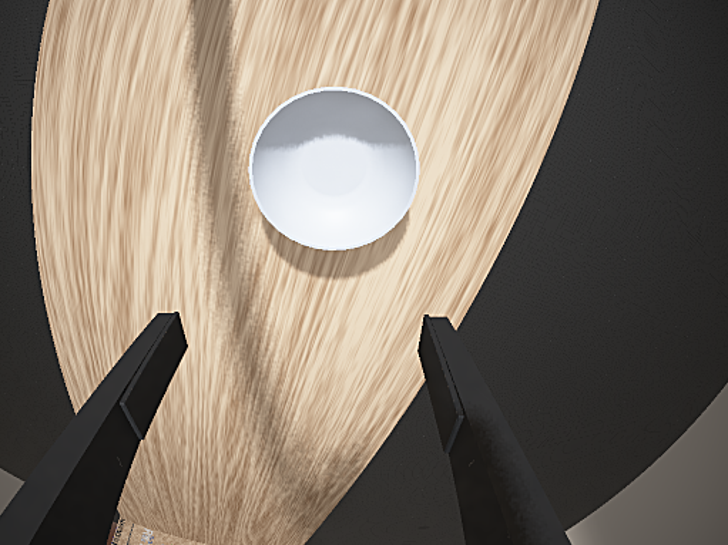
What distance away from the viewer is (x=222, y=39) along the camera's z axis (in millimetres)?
266

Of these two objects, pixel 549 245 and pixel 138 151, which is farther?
pixel 549 245

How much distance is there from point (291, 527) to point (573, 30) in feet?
3.58

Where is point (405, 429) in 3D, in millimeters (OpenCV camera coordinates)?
(244, 875, 1867)

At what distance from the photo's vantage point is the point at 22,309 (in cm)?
130.1

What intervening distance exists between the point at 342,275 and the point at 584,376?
2058 mm

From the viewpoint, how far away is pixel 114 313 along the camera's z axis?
1.296ft

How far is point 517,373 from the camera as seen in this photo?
172.6cm

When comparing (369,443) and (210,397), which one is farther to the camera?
(369,443)

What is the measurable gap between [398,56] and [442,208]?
16.1 cm

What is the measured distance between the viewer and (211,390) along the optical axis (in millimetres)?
470

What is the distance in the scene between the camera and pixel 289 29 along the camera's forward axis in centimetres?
26.9

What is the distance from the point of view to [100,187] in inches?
12.42

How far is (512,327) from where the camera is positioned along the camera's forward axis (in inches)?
61.75

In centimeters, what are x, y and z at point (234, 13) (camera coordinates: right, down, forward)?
(-11.2, -24.3, 25.5)

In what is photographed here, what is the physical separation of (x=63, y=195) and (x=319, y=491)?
690 millimetres

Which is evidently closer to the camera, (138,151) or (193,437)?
(138,151)
